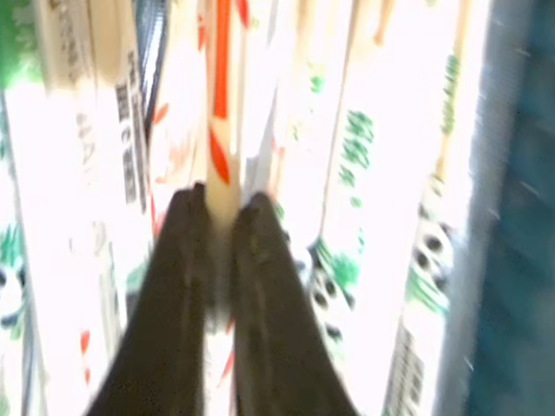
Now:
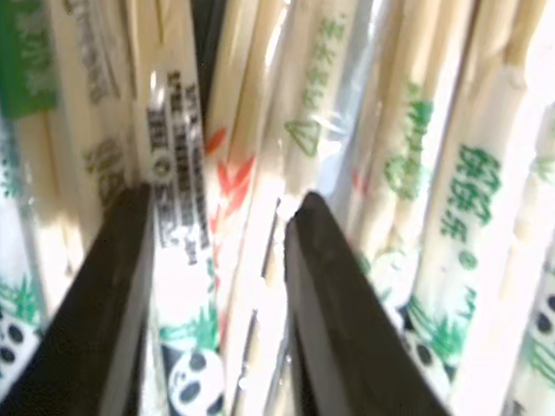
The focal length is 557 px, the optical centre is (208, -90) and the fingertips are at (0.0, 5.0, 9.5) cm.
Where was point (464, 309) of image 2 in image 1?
[357, 245]
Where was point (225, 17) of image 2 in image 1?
[169, 12]
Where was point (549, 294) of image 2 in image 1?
[425, 235]
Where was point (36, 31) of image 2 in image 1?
[27, 21]
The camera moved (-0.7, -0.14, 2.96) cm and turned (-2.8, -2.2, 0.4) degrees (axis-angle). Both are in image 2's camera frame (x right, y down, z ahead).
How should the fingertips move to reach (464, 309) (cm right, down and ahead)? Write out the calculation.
Same point in image 1: (357, 245)
Lens distortion: small
Corrected for the turn = (357, 245) rotated by (2.8, 2.2, -0.4) degrees = (378, 211)
Shift in y = 211 - 309 = -98 px
Pixels from centre = 211 - (-90) = 301 px
Depth = (focal length * move down - pixels from centre * move ahead) / shift = (557 * (-0.14) - 301 * 2.96) / (-98) = (-77.98 - 890.96) / (-98) = -968.94 / (-98) = 9.9 cm
Right of the camera: about 4.6 cm
Down from the camera: about 6.7 cm
Offset = (right, down, depth) - fingertips = (4.6, 6.7, 9.9) - (0.0, 5.0, 9.5) = (4.6, 1.7, 0.4) cm
Between the fingers? maybe
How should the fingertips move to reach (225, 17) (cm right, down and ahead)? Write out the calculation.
Same point in image 1: (169, 12)
Lens distortion: small
Corrected for the turn = (169, 12) rotated by (2.8, 2.2, -0.4) degrees = (191, -16)
Shift in x = 191 - 225 = -34 px
Pixels from centre = 191 - 208 = -17 px
Depth = (focal length * move right - pixels from centre * move ahead) / shift = (557 * (-0.7) - (-17) * 2.96) / (-34) = (-389.9 - (-50.32)) / (-34) = -339.58 / (-34) = 10.0 cm
Right of the camera = (x - centre x) * depth / focal length = (225 - 208) * 10.0 / 557 = 0.3 cm
Down from the camera = (y - centre y) * depth / focal length = (17 - (-90)) * 10.0 / 557 = 1.9 cm
Offset = (right, down, depth) - fingertips = (0.3, 1.9, 10.0) - (0.0, 5.0, 9.5) = (0.3, -3.1, 0.5) cm
Between the fingers? no
